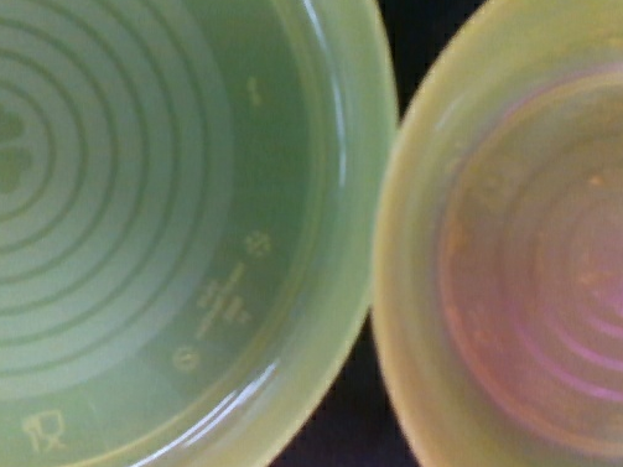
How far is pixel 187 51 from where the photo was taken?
170mm

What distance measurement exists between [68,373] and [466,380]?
8.9cm

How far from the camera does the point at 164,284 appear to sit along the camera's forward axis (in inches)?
6.72

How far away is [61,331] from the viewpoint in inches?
6.72

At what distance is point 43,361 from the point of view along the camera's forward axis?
17.1cm

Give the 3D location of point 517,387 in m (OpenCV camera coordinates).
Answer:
(0.045, 0.033, 0.167)

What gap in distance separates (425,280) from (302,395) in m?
0.04

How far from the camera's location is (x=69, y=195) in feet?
0.56

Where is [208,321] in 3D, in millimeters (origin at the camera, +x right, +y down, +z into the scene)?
(-23, 20, 171)

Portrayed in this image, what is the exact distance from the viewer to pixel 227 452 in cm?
16.3

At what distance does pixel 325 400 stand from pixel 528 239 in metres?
0.06

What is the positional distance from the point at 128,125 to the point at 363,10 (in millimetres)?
58

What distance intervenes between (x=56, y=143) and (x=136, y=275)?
0.04 meters

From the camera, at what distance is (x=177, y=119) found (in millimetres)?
170

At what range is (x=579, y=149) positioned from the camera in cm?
16.6

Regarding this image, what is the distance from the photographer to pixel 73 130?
0.17m

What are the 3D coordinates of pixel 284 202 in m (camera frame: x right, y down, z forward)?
(-0.006, -0.007, 0.171)
